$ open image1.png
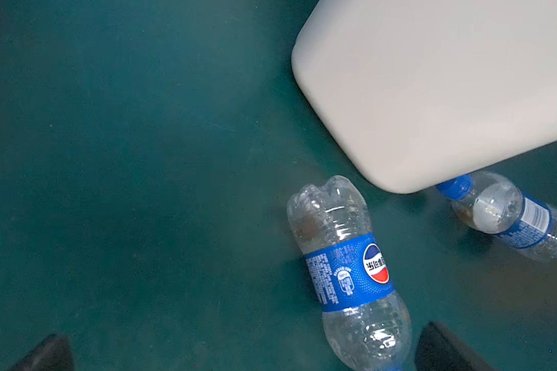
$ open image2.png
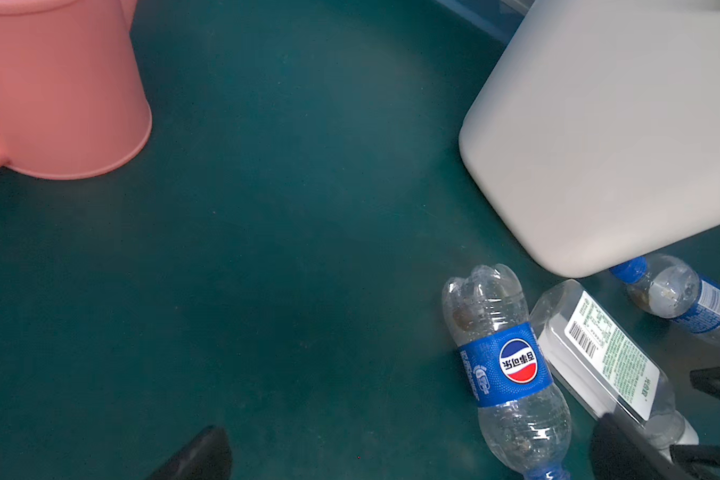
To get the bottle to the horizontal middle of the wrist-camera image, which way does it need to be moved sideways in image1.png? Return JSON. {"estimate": "left"}
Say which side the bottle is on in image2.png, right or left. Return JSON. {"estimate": "right"}
